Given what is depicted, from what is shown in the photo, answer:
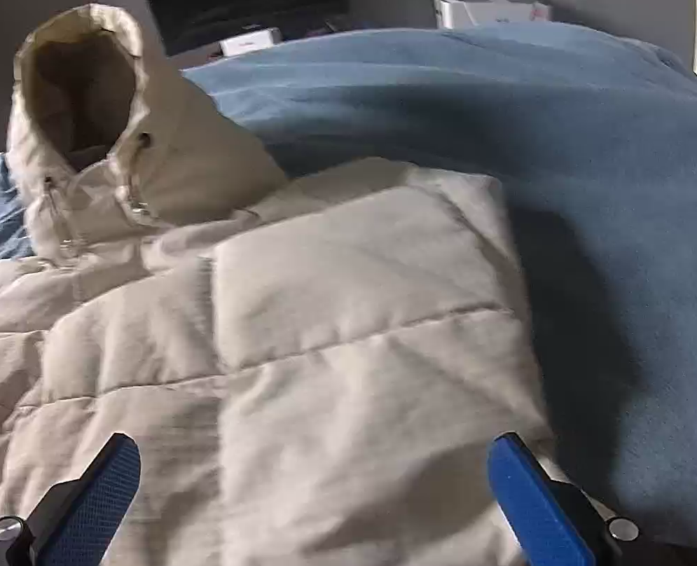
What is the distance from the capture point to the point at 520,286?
19.6 centimetres

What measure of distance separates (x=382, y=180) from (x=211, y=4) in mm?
1479

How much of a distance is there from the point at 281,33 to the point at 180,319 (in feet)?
4.92

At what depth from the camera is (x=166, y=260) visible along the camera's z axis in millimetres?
295

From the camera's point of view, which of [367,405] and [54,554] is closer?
[54,554]

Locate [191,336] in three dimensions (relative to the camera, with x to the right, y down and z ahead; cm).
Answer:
(-7.8, 2.6, 20.5)

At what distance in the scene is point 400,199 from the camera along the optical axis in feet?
0.82

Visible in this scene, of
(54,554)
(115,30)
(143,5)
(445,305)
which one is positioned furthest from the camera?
(143,5)

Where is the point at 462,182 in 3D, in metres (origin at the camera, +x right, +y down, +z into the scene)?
(0.072, -0.064, 0.265)

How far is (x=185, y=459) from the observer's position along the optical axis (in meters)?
0.16

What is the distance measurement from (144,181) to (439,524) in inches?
11.28

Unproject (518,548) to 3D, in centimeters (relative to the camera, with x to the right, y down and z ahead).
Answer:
(5.4, 7.9, 10.7)

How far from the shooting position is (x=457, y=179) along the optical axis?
268mm

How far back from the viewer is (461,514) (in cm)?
12.2

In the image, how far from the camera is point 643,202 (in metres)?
0.25

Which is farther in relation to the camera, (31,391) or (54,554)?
(31,391)

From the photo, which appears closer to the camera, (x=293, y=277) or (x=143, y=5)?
(x=293, y=277)

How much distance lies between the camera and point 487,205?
24.2cm

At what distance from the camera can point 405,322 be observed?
184 millimetres

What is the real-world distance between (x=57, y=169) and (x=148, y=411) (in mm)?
268

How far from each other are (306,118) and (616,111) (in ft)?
1.02

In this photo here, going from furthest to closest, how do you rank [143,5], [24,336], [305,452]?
1. [143,5]
2. [24,336]
3. [305,452]

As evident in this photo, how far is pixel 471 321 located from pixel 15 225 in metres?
0.56
